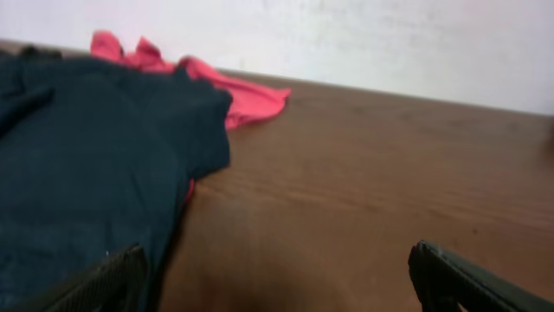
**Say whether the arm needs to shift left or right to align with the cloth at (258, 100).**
left

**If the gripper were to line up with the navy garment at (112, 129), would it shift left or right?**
left

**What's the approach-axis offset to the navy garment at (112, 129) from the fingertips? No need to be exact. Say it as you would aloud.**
eighteen centimetres

